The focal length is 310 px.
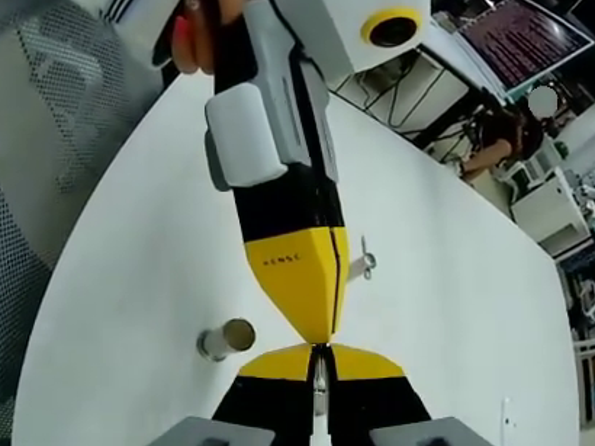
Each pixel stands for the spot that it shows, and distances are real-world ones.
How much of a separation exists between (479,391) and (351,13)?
0.455 m

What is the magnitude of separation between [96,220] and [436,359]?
380 mm

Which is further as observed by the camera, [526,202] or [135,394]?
[526,202]

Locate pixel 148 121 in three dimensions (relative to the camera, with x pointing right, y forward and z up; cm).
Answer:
(-15.2, 27.6, 10.2)

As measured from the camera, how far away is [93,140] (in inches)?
9.24

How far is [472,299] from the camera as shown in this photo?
1.345ft

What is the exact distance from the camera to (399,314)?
0.321m

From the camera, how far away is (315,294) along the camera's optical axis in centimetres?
10.2

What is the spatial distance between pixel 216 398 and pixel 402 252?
0.279 meters

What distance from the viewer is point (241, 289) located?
24.8 cm

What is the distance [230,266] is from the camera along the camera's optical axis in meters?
0.252

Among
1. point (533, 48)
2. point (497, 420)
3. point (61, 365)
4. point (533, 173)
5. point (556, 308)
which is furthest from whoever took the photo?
point (533, 173)

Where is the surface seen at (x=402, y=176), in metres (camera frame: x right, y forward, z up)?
(0.165, 0.460, 0.072)

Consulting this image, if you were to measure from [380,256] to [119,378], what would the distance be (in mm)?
294

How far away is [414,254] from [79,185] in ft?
1.295

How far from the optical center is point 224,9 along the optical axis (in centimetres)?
9.7

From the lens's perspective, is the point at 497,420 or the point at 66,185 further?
the point at 497,420

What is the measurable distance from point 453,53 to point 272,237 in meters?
0.568

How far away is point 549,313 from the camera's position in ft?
1.912

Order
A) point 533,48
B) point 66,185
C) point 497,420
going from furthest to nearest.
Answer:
point 533,48, point 497,420, point 66,185

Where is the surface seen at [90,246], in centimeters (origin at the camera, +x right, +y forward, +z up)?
(-15.9, 19.8, -1.9)

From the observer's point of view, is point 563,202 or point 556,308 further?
point 563,202

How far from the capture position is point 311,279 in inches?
3.95
